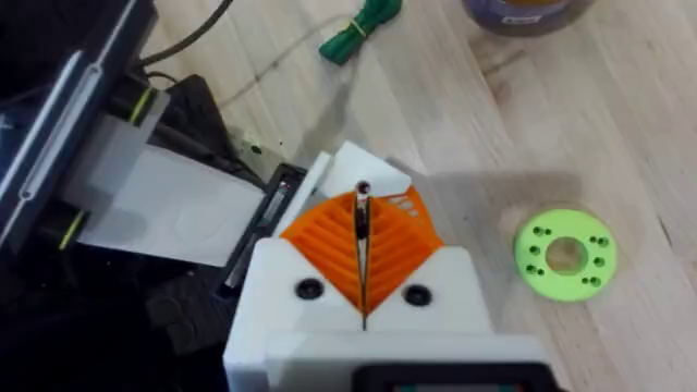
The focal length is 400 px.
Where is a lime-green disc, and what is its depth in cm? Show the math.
Pixel: (564, 233)
Endpoints: (565, 209), (565, 301)
Apparent size = 301 - 209 = 92 px
Physical size: about 8.8 cm
Distance = focal length * physical size / apparent size = 400 * 8.8 / 92 = 38.3 cm
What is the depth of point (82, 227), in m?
0.18
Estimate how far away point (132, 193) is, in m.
0.20
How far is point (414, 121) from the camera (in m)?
0.43
